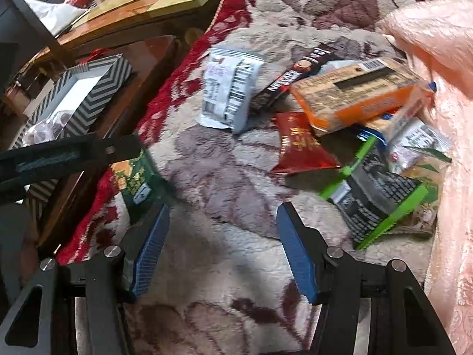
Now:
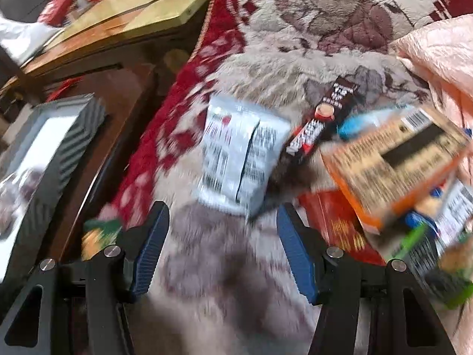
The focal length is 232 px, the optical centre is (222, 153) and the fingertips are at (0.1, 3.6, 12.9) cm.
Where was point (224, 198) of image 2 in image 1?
[215, 117]
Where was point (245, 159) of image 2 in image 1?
[232, 86]
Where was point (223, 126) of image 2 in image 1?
[218, 65]
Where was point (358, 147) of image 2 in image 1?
[317, 79]
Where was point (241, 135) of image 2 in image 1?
[230, 69]
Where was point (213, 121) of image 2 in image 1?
[211, 63]
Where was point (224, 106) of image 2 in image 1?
[221, 52]
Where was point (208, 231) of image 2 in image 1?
[202, 144]
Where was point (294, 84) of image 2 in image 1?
[284, 48]
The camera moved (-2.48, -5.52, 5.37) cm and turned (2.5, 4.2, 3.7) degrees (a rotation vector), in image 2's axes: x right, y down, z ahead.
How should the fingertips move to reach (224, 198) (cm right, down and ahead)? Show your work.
Same point in image 1: (215, 117)
Lens distortion: small
With the camera's turn undone = (215, 117) rotated by (-2.5, -4.2, -3.7) degrees = (196, 128)
Disparity in y = 128 - 198 = -70 px
Pixels from centre = 128 - 153 = -25 px
Depth = (focal length × move down - pixels from centre × move ahead) / disparity = (232 × (-5.52) - (-25) × 5.37) / (-70) = (-1280.64 - (-134.25)) / (-70) = -1146.39 / (-70) = 16.4 cm
Right of the camera = (x - centre x) × depth / focal length = (224 - 222) × 16.4 / 232 = 0.1 cm
Down from the camera = (y - centre y) × depth / focal length = (198 - 153) × 16.4 / 232 = 3.2 cm
From the fingertips = (right, down, depth) - fingertips = (0.1, 3.2, 16.4) - (0.1, 3.6, 12.9) = (0.0, -0.4, 3.5) cm
Between the fingers? no
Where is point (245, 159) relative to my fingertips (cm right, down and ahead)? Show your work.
Same point in image 1: (232, 86)
Lens distortion: small
With the camera's turn undone = (232, 86) rotated by (-2.5, -4.2, -3.7) degrees = (211, 97)
Disparity in y = 97 - 159 = -62 px
Pixels from centre = 97 - 153 = -56 px
Depth = (focal length × move down - pixels from centre × move ahead) / disparity = (232 × (-5.52) - (-56) × 5.37) / (-62) = (-1280.64 - (-300.72)) / (-62) = -979.92 / (-62) = 15.8 cm
Right of the camera = (x - centre x) × depth / focal length = (245 - 222) × 15.8 / 232 = 1.6 cm
Down from the camera = (y - centre y) × depth / focal length = (159 - 153) × 15.8 / 232 = 0.4 cm
From the fingertips = (right, down, depth) - fingertips = (1.6, 0.4, 15.8) - (0.1, 3.6, 12.9) = (1.5, -3.2, 2.9) cm
Between the fingers? no
